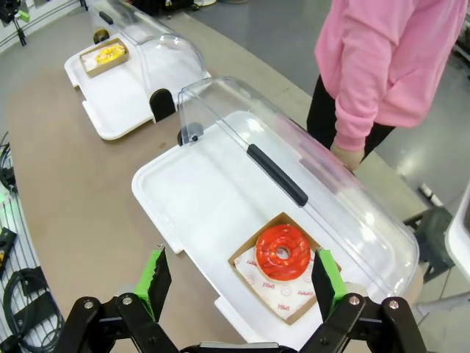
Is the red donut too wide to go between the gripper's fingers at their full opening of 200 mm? Nope.
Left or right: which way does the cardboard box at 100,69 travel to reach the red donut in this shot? Right.
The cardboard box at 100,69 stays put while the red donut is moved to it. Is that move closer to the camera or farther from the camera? Farther.
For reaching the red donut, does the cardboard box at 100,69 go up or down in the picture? Down.
